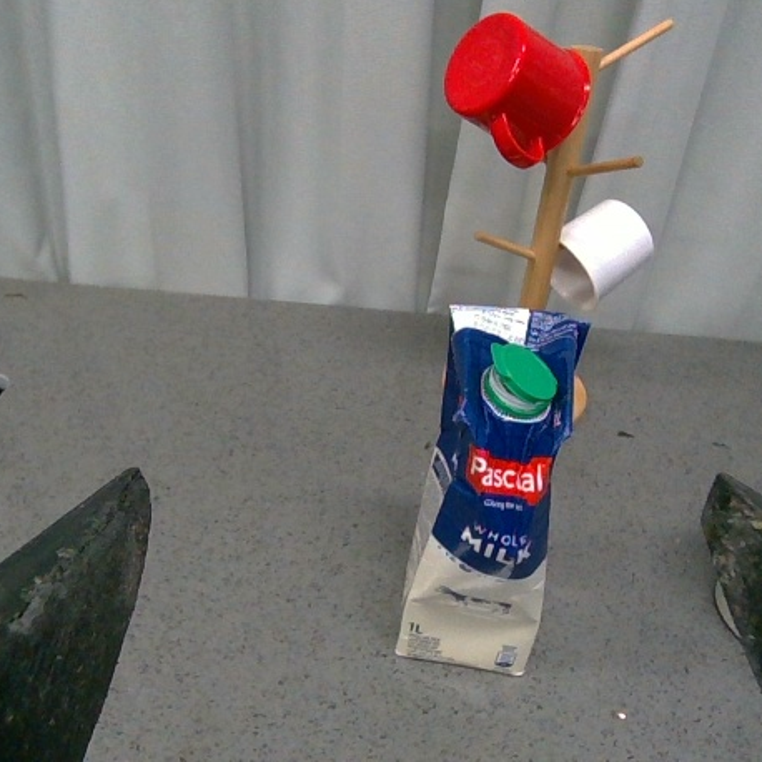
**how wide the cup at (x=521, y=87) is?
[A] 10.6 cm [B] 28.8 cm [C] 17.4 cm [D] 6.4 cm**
D

